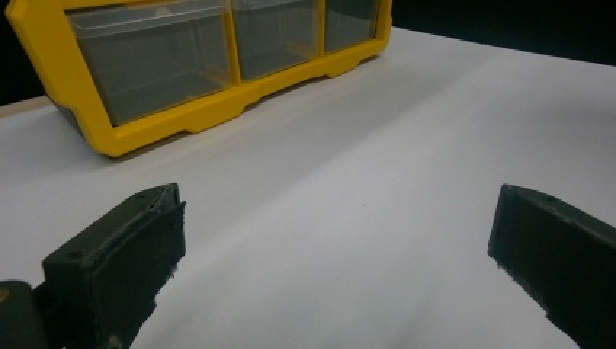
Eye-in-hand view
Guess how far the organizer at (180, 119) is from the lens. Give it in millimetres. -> Its depth is about 267 millimetres.
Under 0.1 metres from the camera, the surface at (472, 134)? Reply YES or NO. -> NO.
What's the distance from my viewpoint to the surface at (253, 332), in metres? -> About 0.148 metres from the camera.
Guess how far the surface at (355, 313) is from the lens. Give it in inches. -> It's 6.1 inches away.
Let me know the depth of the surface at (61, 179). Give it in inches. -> Somewhere near 9.2 inches.
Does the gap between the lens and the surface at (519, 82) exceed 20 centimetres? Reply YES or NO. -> YES.
